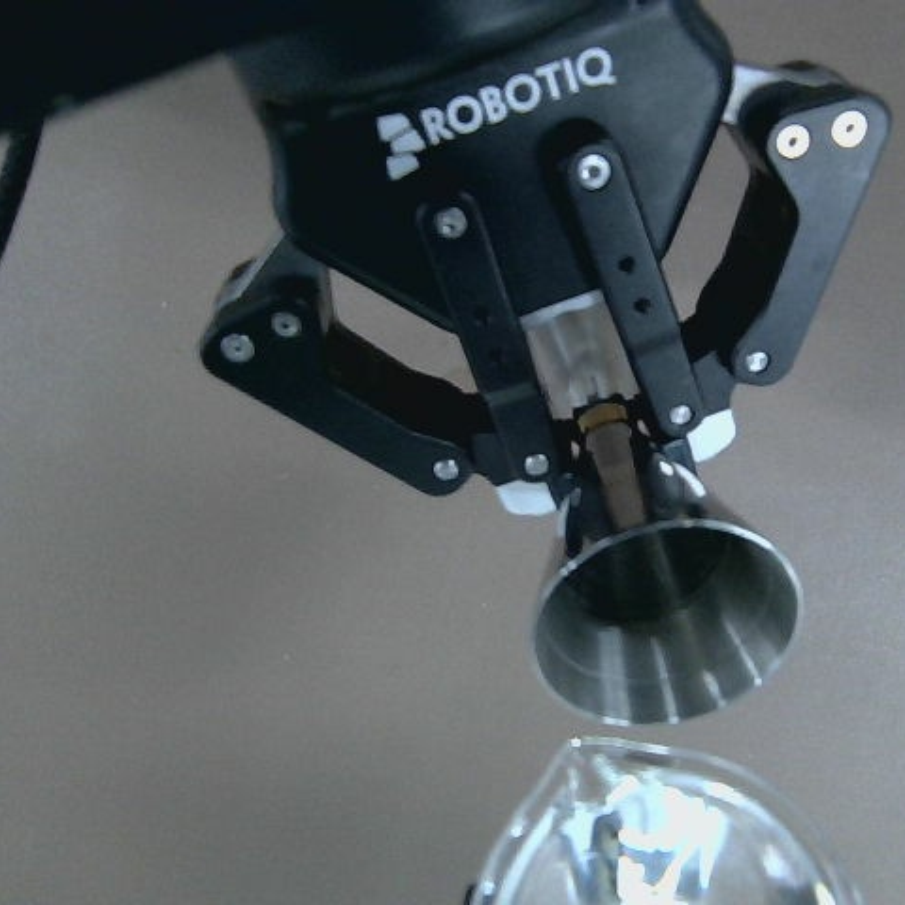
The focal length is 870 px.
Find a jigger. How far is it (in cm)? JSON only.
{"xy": [666, 623], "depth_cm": 17.3}
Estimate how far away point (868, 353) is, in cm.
35.6
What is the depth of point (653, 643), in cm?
17.1
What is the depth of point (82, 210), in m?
0.314
